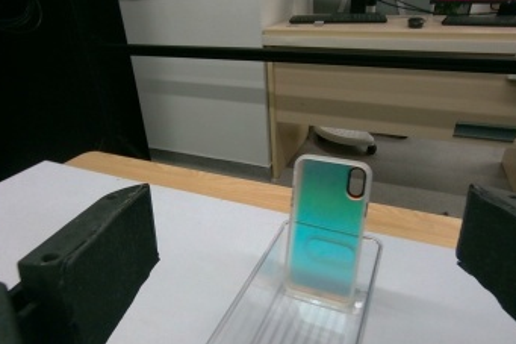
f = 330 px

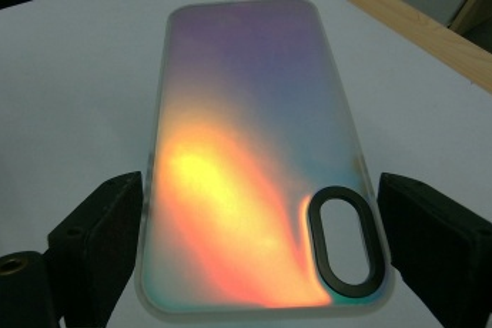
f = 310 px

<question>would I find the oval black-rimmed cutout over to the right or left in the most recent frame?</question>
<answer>right</answer>
